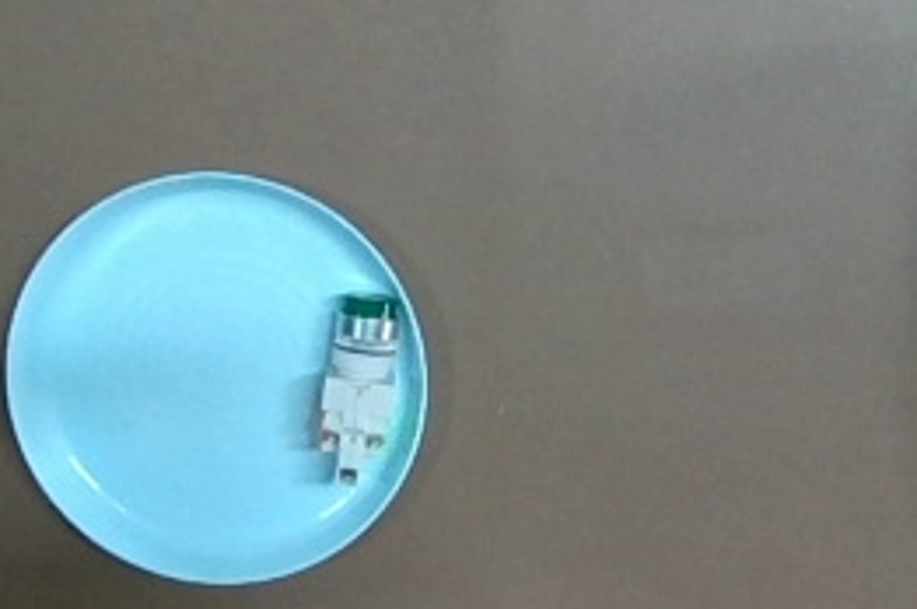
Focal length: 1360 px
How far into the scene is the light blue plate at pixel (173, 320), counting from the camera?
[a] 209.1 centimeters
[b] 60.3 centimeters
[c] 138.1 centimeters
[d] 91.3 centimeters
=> b
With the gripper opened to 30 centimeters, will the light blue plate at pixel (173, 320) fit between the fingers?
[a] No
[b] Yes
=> b
